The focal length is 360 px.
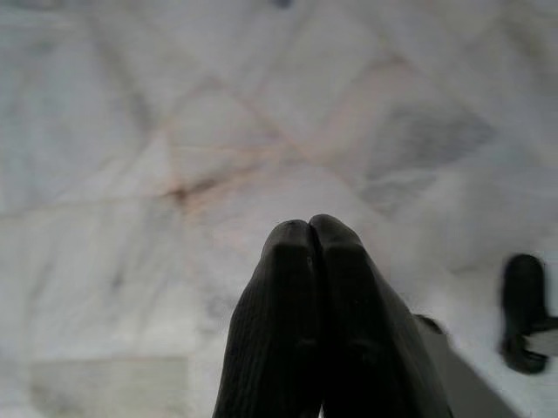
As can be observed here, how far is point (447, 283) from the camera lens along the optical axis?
1.933 feet

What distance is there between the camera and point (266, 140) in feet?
2.11

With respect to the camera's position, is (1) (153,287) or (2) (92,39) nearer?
(1) (153,287)

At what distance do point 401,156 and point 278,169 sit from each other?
0.22 metres

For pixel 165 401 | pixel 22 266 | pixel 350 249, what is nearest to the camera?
pixel 350 249

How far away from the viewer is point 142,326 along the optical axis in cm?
65.1

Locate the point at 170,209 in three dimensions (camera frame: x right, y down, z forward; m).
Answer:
(-0.208, 0.005, 0.666)

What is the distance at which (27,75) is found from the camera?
804 mm

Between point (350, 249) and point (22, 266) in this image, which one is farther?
point (22, 266)

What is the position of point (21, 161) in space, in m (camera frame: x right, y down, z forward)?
(-0.581, -0.101, 0.788)

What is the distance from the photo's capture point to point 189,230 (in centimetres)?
65.4

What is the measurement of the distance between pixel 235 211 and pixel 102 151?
0.34 m

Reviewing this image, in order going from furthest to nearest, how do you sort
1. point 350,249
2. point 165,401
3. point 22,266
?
point 22,266 > point 165,401 > point 350,249

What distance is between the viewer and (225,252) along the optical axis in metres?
0.64

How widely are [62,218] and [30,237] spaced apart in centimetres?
8.4

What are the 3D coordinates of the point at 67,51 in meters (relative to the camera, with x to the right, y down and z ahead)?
(-0.483, -0.352, 0.797)

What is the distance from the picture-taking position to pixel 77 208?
738 mm

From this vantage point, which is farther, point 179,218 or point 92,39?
point 92,39

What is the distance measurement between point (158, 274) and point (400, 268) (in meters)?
0.44

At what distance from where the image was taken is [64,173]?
2.508 feet

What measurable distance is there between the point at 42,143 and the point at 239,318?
907 millimetres

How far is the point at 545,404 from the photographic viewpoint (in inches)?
21.82

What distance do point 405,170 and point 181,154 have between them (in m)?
0.42
